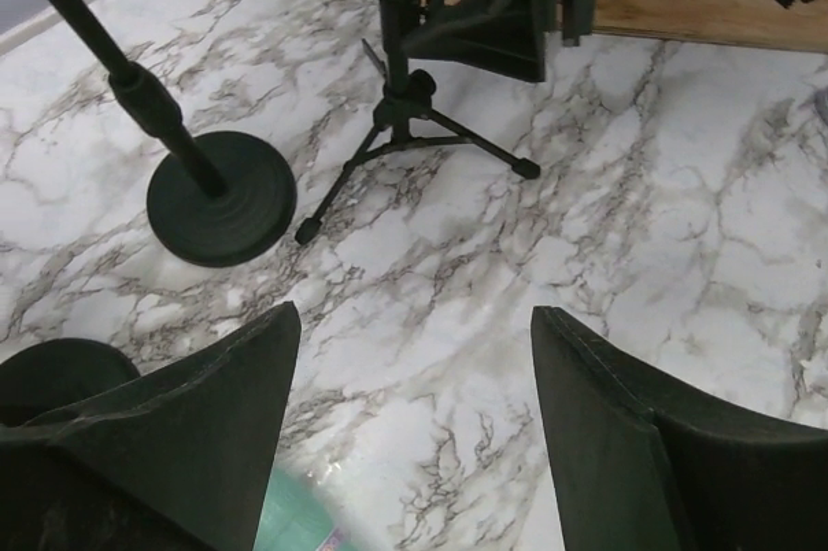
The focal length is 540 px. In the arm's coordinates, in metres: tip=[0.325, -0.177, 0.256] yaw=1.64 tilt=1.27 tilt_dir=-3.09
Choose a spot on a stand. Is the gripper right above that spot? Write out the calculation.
Stand: at (406, 102)
Where the gripper would land: (419, 413)
Gap right in the picture ≈ -0.011 m
Gap up in the picture ≈ 0.193 m
Picture right, in the arm's axes = (cos(yaw), sin(yaw)) = (cos(1.64), sin(1.64)) = (-0.069, 0.998)
Picture up, in the arm's axes = (-sin(yaw), cos(yaw)) = (-0.998, -0.069)
Move = gap right * picture right + gap up * picture up = -0.011 * (-0.069, 0.998) + 0.193 * (-0.998, -0.069) = (-0.192, -0.024) m
Target = tip + move = (0.325, -0.177) + (-0.192, -0.024) = (0.133, -0.201) m
Distance to move = sqrt((-0.192)^2 + (-0.024)^2) = 0.193 m
Lined up (within 0.02 m)? 0.193 >= 0.02, so no
